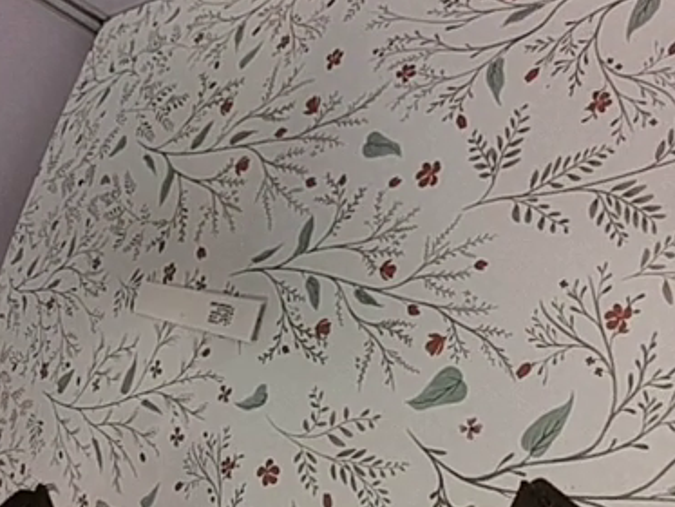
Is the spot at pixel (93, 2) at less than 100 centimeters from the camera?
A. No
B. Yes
B
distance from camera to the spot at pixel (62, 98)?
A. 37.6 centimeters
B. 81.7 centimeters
B
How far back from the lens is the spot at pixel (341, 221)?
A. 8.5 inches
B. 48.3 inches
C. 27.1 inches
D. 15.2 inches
D
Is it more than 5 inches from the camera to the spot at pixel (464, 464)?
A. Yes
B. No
A
